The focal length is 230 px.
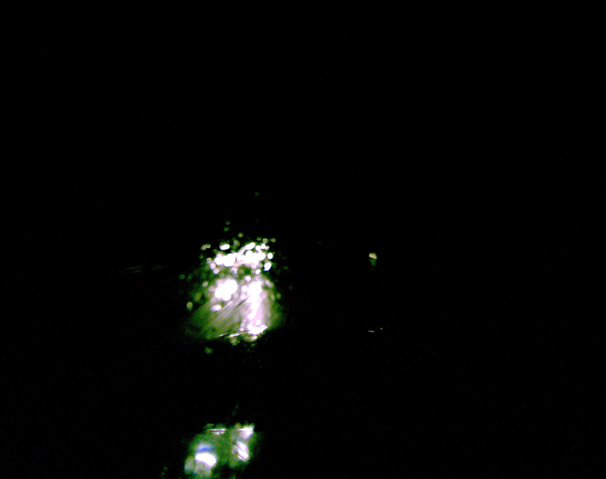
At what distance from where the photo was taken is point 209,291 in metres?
7.00

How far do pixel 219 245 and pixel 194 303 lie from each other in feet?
161

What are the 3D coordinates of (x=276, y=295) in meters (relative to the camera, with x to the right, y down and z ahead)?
(-0.88, 1.59, 6.41)

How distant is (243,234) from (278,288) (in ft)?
20.7

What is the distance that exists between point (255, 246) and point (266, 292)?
6132 mm

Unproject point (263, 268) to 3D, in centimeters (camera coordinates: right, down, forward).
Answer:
(-243, 168, 1269)

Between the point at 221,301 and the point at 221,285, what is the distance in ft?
8.05

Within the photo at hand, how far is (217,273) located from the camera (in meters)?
10.9

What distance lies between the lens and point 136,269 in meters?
8.13

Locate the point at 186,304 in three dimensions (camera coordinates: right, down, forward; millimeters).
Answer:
(-2967, 1608, 5554)

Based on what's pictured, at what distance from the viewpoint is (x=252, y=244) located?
12670mm

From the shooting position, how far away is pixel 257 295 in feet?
21.3

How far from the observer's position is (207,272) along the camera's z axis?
11.7 metres

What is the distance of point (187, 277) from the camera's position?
10.1 metres

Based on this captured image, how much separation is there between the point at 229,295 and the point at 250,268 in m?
6.07

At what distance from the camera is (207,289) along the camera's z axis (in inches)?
291

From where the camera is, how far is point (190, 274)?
10535mm
